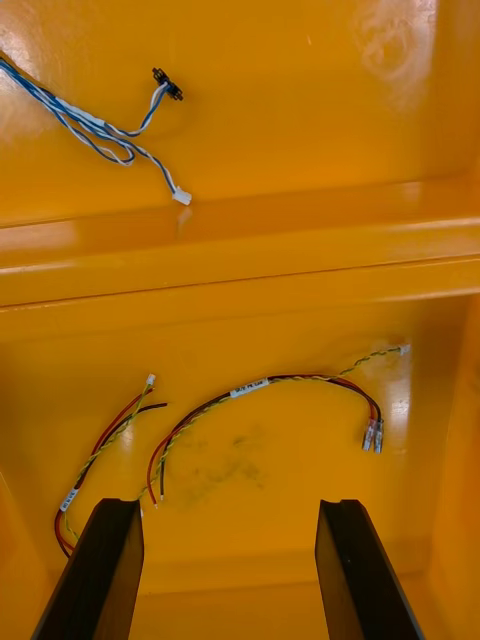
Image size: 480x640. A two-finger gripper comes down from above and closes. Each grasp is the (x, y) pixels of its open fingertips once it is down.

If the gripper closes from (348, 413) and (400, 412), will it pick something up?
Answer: No

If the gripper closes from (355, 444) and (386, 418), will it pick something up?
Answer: No

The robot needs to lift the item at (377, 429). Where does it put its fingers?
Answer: [[345, 432], [396, 431]]

